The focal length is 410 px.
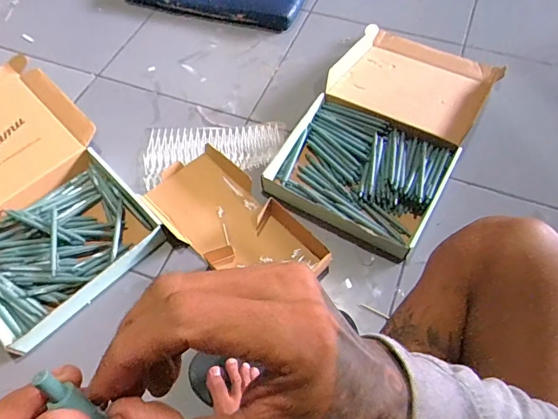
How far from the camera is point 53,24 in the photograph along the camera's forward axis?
3.500 feet

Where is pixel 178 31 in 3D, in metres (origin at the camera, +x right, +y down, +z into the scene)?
(-0.251, -0.441, 1.032)

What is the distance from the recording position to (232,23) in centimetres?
104.4

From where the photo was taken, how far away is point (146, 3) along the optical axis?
107.8cm

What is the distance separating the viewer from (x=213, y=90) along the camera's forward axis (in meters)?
0.953

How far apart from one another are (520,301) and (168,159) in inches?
26.52

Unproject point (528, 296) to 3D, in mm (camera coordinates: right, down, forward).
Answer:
(265, 92, 441)

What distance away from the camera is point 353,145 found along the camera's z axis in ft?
2.698

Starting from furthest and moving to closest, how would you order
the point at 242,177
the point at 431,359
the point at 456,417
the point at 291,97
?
1. the point at 291,97
2. the point at 242,177
3. the point at 431,359
4. the point at 456,417

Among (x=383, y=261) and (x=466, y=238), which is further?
(x=383, y=261)

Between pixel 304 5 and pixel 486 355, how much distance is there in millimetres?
913

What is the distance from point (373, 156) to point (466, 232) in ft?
1.239

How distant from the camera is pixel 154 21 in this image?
1.055 m

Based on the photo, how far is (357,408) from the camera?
17.6 centimetres

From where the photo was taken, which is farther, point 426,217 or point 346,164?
point 346,164

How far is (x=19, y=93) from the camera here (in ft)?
2.807

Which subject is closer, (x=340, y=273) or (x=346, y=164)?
(x=340, y=273)

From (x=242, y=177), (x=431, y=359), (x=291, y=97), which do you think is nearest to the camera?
(x=431, y=359)

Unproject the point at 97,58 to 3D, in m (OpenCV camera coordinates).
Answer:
(-0.440, -0.366, 1.006)

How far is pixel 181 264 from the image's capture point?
0.755 metres

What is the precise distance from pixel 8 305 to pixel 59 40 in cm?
68.2

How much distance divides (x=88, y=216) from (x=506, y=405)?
2.419 feet

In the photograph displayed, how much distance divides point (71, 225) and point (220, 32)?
583 millimetres
